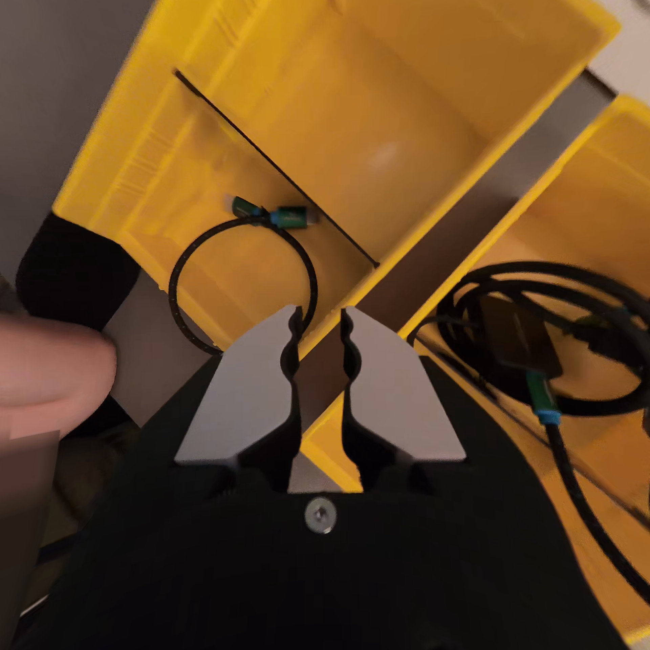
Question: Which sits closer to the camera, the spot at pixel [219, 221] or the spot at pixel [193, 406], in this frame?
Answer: The spot at pixel [193, 406].

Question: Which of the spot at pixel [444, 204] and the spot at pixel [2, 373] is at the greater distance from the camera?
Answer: The spot at pixel [2, 373].

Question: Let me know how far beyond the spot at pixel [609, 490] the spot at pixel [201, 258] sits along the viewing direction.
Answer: 95 mm.

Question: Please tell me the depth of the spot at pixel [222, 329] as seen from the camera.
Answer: 250 mm.

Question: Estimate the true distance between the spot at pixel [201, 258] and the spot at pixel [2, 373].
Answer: 197 mm.

